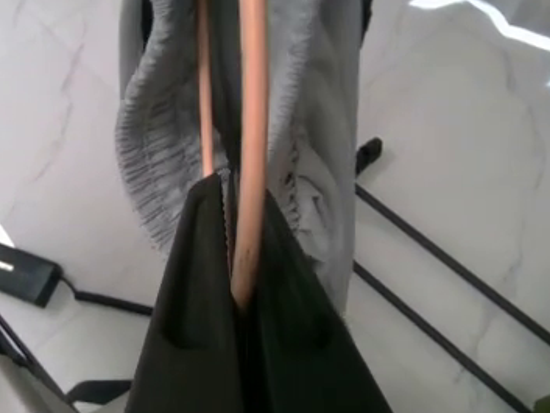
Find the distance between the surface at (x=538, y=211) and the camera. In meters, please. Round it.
Approx. 1.18 m.
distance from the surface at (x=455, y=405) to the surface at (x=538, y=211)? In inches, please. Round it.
Approx. 18 in.
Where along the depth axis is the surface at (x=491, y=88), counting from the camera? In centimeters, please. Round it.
Approx. 133 cm.
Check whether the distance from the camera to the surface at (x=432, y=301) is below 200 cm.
Yep.
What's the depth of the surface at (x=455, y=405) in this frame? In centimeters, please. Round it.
Approx. 98 cm.
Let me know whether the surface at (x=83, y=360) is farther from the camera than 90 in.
Nope.
